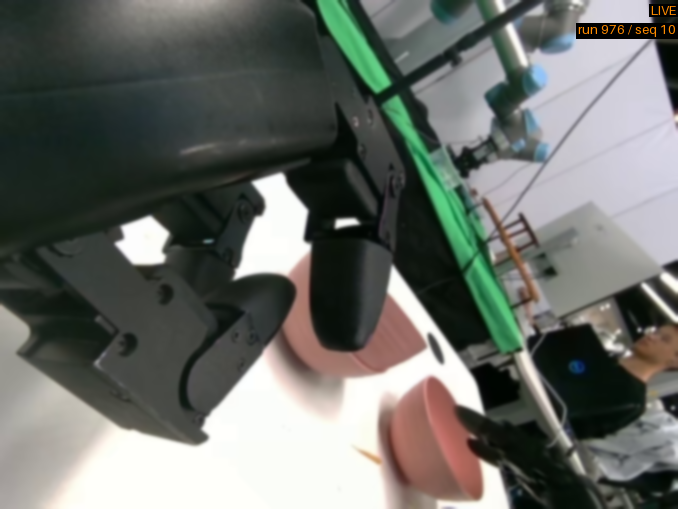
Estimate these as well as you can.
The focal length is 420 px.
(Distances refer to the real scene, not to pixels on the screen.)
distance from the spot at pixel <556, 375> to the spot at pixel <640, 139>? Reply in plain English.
Roughly 1.37 meters in a straight line.
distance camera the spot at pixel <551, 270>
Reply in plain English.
Roughly 1.66 meters from the viewpoint.
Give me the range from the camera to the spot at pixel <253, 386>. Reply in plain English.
Roughly 0.28 meters from the viewpoint.
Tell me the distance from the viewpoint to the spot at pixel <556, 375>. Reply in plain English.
Looks like 1.56 meters.
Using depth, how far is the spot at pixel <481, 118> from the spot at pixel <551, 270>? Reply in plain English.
It comes to 0.94 meters.
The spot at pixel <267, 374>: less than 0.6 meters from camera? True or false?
True
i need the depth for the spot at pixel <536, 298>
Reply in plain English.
1.33 meters from the camera.
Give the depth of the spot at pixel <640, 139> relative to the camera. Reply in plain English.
Roughly 2.11 meters.
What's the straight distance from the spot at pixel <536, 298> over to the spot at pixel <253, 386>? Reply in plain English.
approx 1.25 meters
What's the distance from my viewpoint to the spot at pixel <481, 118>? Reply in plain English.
Its depth is about 2.18 meters.
